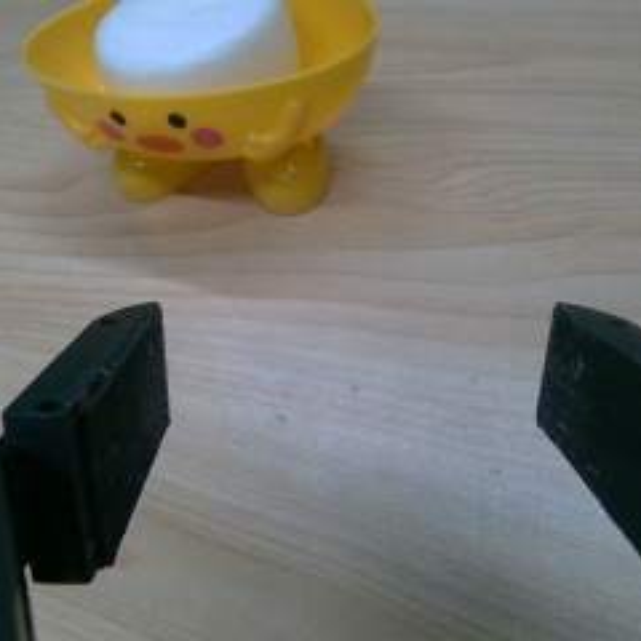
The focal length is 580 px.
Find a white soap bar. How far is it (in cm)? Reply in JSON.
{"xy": [174, 46], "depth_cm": 17.2}
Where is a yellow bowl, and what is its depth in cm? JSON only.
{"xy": [249, 121], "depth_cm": 17.3}
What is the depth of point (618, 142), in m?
0.21
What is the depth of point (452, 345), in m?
0.17
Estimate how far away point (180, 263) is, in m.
0.21
